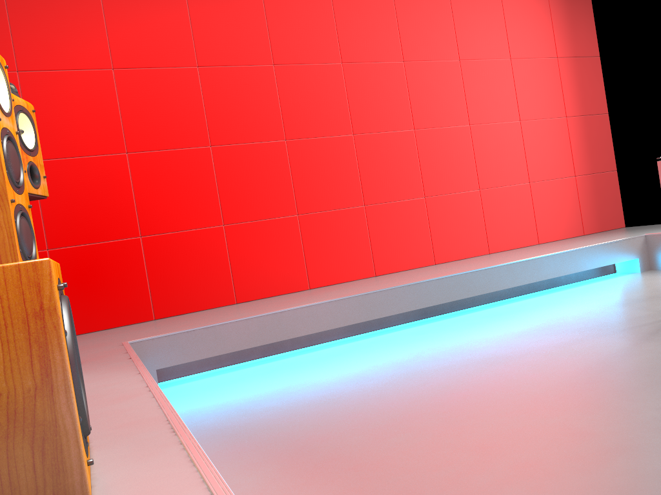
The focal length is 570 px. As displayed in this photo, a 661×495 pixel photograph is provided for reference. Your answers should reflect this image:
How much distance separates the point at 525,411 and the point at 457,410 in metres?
0.20

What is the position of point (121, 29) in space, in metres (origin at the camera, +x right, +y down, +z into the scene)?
(-1.24, -1.29, 3.39)

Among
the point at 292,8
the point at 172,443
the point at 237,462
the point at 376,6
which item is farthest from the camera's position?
the point at 376,6

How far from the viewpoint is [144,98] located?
11.2 ft

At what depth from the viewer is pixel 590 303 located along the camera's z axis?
307 centimetres

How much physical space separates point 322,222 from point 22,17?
2103 mm

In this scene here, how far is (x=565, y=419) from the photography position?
1516mm

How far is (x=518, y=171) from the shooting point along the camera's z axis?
454cm

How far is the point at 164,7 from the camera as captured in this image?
349 centimetres

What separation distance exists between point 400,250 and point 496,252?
85 centimetres

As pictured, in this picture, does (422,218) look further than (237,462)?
Yes

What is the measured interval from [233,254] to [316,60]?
1.44 m

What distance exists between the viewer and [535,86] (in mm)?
4648

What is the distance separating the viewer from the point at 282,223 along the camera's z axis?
12.2ft

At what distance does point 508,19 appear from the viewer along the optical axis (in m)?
4.57

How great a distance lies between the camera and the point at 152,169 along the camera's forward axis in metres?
3.42

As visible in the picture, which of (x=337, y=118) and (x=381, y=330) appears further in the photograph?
(x=337, y=118)

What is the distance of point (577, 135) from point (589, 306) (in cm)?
231

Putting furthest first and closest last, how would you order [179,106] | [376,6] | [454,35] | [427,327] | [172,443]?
1. [454,35]
2. [376,6]
3. [179,106]
4. [427,327]
5. [172,443]

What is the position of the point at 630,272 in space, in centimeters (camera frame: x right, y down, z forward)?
(208, 18, 397)

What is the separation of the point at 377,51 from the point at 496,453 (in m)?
3.30

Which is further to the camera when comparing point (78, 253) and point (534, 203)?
point (534, 203)

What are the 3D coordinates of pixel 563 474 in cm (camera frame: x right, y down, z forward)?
(49, 48, 121)
